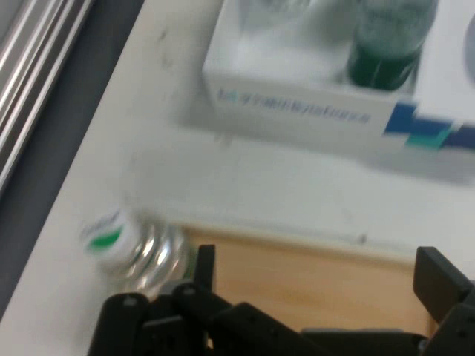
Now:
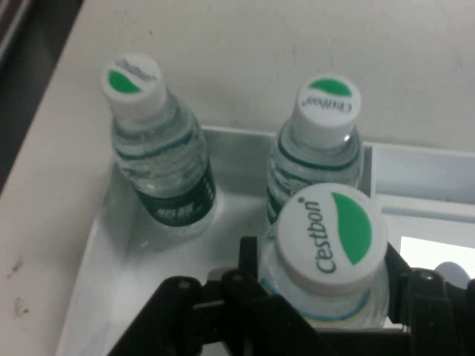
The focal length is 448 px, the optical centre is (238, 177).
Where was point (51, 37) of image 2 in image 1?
out of view
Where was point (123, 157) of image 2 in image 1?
out of view
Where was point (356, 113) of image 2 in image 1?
out of view
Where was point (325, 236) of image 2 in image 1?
out of view
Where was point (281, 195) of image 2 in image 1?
out of view
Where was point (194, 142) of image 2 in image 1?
out of view
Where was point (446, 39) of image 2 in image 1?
out of view
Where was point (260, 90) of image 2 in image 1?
out of view
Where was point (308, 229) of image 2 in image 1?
out of view
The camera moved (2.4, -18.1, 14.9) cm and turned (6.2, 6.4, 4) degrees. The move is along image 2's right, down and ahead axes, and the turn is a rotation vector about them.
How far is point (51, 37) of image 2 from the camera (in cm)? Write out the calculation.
In image 1: out of view, so can't triangulate
Estimated depth ≈ 56.7 cm
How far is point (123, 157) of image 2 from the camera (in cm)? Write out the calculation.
In image 1: out of view, so can't triangulate
Estimated depth ≈ 27.3 cm
